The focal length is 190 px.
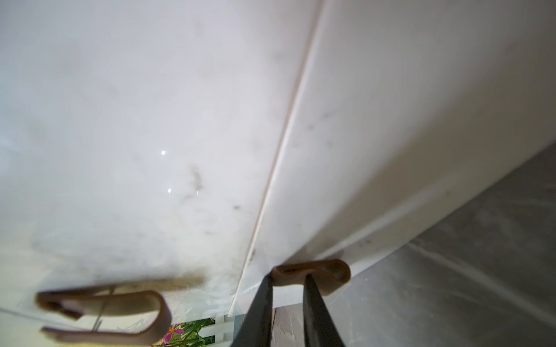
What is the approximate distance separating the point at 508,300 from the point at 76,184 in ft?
0.40

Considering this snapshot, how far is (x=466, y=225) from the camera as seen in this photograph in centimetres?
7.3

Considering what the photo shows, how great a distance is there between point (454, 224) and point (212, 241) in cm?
9.2

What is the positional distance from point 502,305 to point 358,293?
69 millimetres

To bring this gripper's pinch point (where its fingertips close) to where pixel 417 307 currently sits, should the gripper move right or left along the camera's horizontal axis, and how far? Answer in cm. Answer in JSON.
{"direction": "right", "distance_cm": 6.0}

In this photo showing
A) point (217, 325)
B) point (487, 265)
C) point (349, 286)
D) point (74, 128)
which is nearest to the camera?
point (74, 128)

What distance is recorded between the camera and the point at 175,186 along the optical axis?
0.04 meters

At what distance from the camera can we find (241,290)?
10.9 cm

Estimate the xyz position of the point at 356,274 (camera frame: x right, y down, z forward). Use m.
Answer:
(0.046, 0.058, 0.121)

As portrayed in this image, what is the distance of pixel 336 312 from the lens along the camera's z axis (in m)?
0.14

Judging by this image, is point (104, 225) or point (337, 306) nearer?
point (104, 225)

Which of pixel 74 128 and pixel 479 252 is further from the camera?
pixel 479 252

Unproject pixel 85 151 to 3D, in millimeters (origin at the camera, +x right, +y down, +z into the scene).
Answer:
(-36, -4, 36)

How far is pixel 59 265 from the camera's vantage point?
0.178 ft

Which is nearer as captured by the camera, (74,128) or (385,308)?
(74,128)

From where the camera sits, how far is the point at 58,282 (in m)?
0.06

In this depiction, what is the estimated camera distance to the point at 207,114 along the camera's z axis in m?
0.04

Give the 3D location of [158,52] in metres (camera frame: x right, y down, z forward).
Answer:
(-0.020, -0.018, 0.031)

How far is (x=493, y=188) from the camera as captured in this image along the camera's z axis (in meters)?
0.07

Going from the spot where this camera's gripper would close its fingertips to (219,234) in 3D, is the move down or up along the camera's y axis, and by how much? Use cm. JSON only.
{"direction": "up", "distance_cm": 3.2}

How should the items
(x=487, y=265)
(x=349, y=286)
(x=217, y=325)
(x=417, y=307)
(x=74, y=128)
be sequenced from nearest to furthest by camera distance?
(x=74, y=128) < (x=487, y=265) < (x=417, y=307) < (x=349, y=286) < (x=217, y=325)

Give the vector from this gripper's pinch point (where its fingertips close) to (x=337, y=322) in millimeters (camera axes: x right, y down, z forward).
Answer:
(38, 48, 44)

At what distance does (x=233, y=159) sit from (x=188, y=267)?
5.6 centimetres

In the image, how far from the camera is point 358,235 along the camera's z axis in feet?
0.27

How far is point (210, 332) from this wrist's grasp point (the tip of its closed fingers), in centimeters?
47.9

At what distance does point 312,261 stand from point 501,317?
6.5cm

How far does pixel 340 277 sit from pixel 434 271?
1.55 inches
